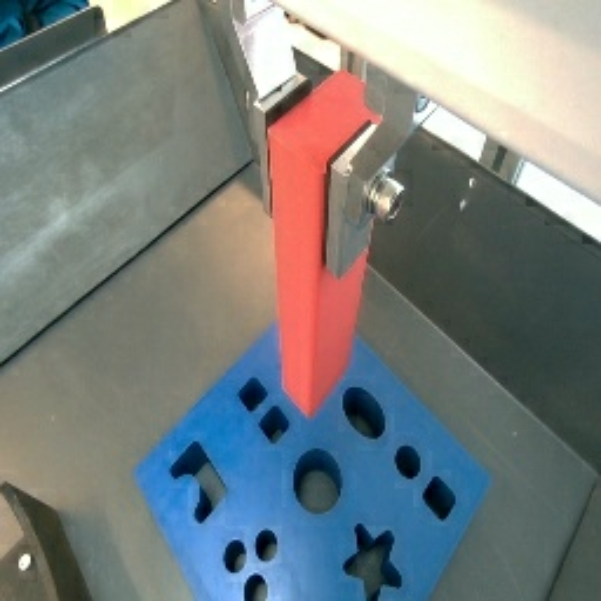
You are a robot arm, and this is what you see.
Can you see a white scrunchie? No
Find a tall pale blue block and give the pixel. Not in view
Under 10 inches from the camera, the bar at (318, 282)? Yes
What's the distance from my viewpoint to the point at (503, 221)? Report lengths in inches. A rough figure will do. 14
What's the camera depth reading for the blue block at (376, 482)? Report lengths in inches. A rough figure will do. 12
